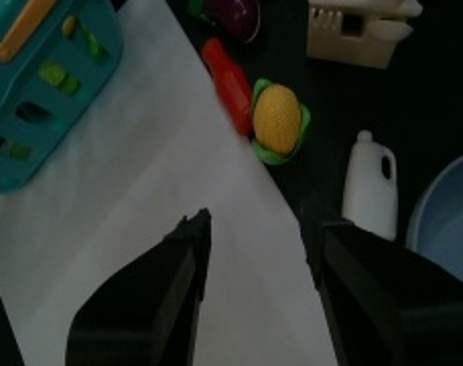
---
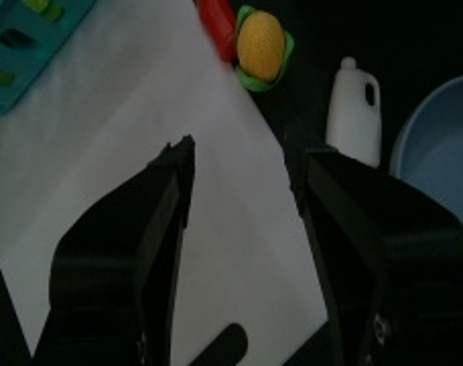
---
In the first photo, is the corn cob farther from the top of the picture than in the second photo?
Yes

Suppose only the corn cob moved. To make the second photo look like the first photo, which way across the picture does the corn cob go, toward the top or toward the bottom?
Toward the bottom

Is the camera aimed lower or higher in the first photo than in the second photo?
Higher

